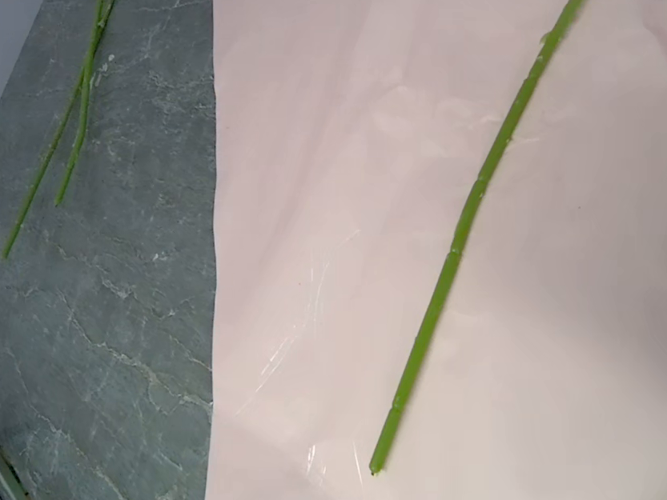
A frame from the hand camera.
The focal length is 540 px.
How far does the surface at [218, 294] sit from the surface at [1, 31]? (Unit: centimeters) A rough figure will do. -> Just about 41 centimeters.
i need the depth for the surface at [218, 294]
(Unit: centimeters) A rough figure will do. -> Its depth is about 33 centimeters.
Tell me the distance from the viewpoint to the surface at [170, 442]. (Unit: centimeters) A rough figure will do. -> Somewhere near 33 centimeters.
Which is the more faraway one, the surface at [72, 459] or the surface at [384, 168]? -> I'd go with the surface at [72, 459].
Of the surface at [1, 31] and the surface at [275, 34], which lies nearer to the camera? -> I'd say the surface at [275, 34].
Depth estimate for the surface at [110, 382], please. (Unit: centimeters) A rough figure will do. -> Its depth is about 37 centimeters.
